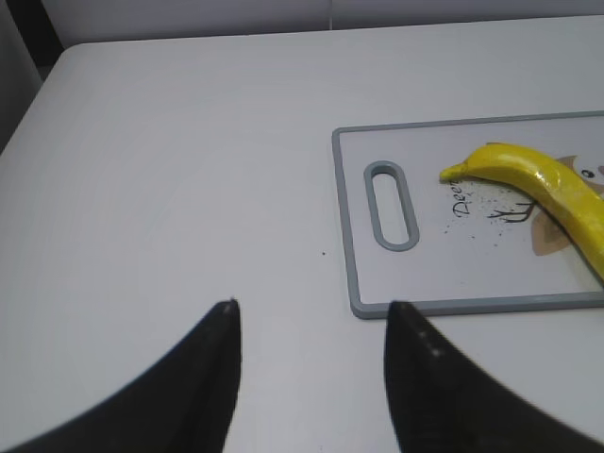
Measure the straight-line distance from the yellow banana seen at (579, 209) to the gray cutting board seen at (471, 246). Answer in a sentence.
In the real scene, the yellow banana seen at (579, 209) and the gray cutting board seen at (471, 246) are separated by 9.0 cm, point to point.
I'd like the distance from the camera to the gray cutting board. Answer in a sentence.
In camera coordinates, the gray cutting board has a depth of 40.0 cm.
